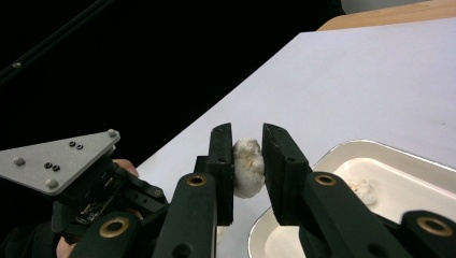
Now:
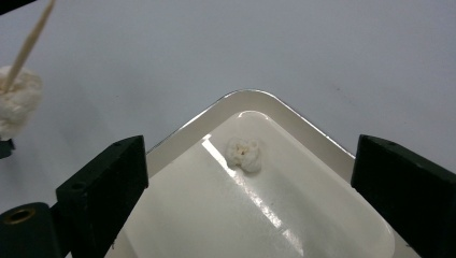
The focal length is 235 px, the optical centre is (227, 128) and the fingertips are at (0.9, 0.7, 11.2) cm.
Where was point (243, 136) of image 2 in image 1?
[353, 177]
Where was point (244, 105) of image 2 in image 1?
[350, 155]
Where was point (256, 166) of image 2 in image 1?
[370, 198]
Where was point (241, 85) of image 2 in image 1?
[343, 140]
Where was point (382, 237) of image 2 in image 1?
out of view
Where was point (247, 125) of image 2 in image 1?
[356, 169]
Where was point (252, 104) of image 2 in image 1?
[356, 153]
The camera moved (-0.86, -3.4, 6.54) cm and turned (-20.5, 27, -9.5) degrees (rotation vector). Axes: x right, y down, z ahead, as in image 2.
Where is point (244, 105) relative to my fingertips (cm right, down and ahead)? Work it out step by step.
In image 1: (350, 155)
Lens distortion: small
With the camera's turn undone = (350, 155) rotated by (20.5, -27, 9.5) degrees = (231, 80)
Disparity in y = 80 - 105 = -25 px
Pixels from centre = 80 - 128 = -48 px
Depth = (focal length * move down - pixels from centre * move ahead) / disparity = (235 * (-3.4) - (-48) * 6.54) / (-25) = (-799 - (-313.92)) / (-25) = -485.08 / (-25) = 19.4 cm
Right of the camera = (x - centre x) * depth / focal length = (244 - 227) * 19.4 / 235 = 1.4 cm
Down from the camera = (y - centre y) * depth / focal length = (105 - 128) * 19.4 / 235 = -1.9 cm
Offset = (right, down, depth) - fingertips = (1.4, -1.9, 19.4) - (0.9, 0.7, 11.2) = (0.5, -2.6, 8.2) cm
Between the fingers? no
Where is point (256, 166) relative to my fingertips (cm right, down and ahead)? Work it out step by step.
In image 1: (370, 198)
Lens distortion: small
With the camera's turn undone = (370, 198) rotated by (20.5, -27, 9.5) degrees = (237, 118)
Disparity in y = 118 - 166 = -48 px
Pixels from centre = 118 - 128 = -10 px
Depth = (focal length * move down - pixels from centre * move ahead) / disparity = (235 * (-3.4) - (-10) * 6.54) / (-48) = (-799 - (-65.4)) / (-48) = -733.6 / (-48) = 15.3 cm
Right of the camera = (x - centre x) * depth / focal length = (256 - 227) * 15.3 / 235 = 1.9 cm
Down from the camera = (y - centre y) * depth / focal length = (166 - 128) * 15.3 / 235 = 2.5 cm
Offset = (right, down, depth) - fingertips = (1.9, 2.5, 15.3) - (0.9, 0.7, 11.2) = (1.0, 1.8, 4.1) cm
Between the fingers? no
